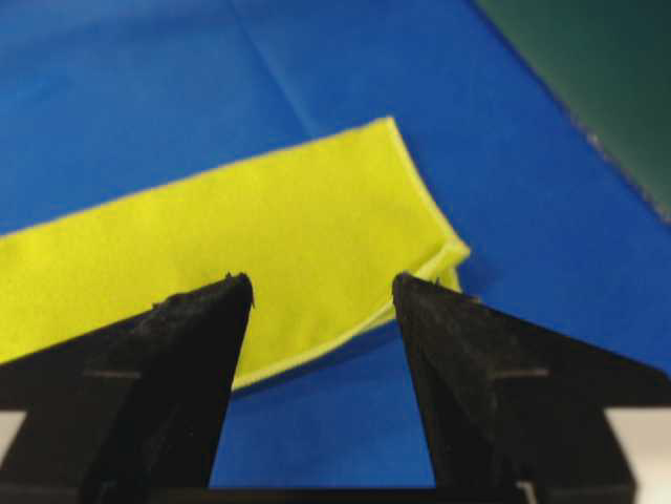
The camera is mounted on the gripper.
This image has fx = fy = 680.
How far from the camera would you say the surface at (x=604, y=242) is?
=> 0.404 metres from the camera.
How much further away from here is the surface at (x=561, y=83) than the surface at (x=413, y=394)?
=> I'd say 0.132 metres.
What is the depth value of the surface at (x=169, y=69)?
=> The surface at (x=169, y=69) sits about 0.491 metres away.
